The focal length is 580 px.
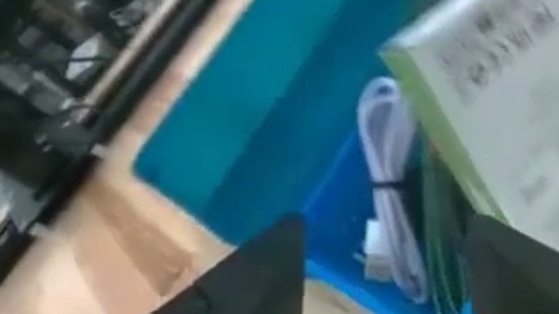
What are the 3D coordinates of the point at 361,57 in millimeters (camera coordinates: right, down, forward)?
(64, -77, 438)

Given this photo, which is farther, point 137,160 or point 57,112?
point 57,112

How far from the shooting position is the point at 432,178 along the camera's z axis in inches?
10.29

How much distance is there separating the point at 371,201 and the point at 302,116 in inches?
6.33

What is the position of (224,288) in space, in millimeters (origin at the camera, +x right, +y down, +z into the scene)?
(-7, 17, 75)

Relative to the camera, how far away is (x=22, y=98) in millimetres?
650

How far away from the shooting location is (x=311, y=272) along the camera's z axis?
0.870 feet

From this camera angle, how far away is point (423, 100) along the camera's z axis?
0.536 ft

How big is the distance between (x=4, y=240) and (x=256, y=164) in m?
0.367

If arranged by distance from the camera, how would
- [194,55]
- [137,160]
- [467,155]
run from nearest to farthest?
[467,155]
[137,160]
[194,55]

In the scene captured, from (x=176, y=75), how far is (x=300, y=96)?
245mm

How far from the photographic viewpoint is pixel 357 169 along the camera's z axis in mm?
295

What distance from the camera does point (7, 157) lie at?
64.0 centimetres

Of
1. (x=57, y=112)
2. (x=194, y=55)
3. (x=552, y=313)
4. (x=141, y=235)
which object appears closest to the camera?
(x=552, y=313)

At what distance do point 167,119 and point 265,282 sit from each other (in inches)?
14.81

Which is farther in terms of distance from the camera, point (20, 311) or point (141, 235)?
point (20, 311)

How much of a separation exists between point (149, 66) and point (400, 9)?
1.178 feet

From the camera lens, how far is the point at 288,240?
0.093 metres

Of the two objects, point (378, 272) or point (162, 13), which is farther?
point (162, 13)

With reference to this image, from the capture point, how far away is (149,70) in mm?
696

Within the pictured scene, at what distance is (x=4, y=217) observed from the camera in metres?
0.758

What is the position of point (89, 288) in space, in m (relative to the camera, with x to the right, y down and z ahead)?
(-0.166, 0.115, 0.527)

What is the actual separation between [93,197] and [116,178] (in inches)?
1.51
